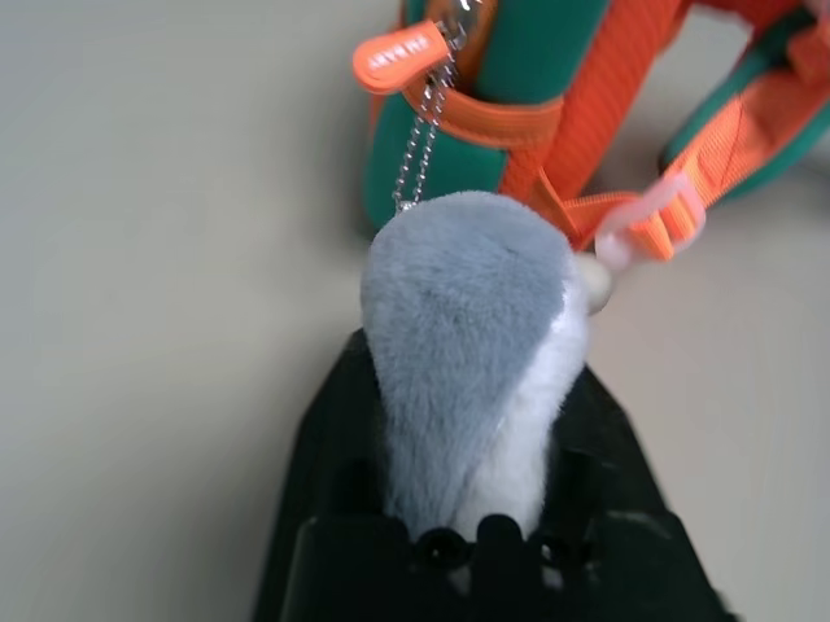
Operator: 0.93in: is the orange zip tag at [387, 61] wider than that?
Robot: no
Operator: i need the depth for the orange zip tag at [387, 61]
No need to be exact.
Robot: Depth: 5in.
